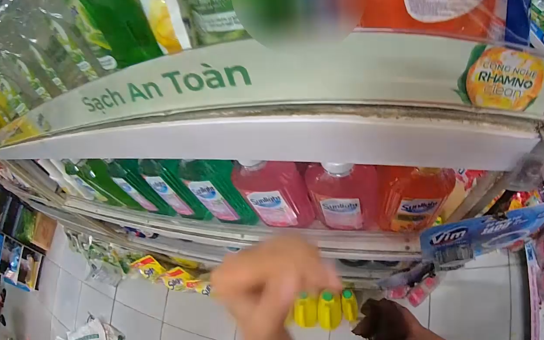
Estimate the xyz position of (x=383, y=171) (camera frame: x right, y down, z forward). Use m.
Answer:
(0.148, 0.002, 0.339)

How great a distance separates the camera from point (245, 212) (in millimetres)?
517

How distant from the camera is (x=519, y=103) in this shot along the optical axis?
0.119 metres

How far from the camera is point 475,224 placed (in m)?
0.216

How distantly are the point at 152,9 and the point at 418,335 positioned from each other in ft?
1.868

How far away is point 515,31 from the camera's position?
0.297 feet

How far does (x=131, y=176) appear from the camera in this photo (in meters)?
0.485

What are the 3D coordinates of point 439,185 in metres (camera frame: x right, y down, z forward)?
(0.207, 0.019, 0.289)

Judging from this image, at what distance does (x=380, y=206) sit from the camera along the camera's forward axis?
0.387m

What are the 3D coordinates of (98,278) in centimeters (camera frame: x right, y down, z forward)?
(-119.0, 68.7, 140.6)

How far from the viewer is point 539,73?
96 millimetres

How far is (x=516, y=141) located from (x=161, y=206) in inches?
24.77

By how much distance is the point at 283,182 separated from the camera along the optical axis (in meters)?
0.363

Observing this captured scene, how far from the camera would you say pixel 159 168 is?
0.442m
